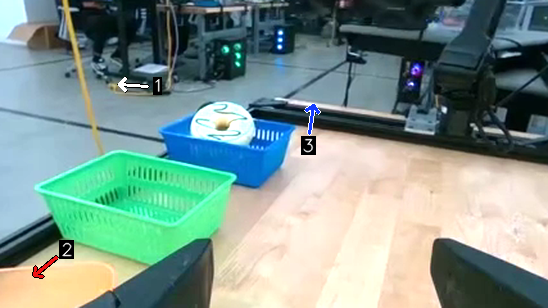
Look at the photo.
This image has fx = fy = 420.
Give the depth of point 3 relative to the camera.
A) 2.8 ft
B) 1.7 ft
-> A) 2.8 ft
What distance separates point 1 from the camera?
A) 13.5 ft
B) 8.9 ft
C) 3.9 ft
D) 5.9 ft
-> A) 13.5 ft
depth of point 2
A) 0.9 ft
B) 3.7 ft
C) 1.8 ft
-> A) 0.9 ft
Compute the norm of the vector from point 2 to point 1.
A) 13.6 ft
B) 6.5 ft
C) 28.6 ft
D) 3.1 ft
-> A) 13.6 ft
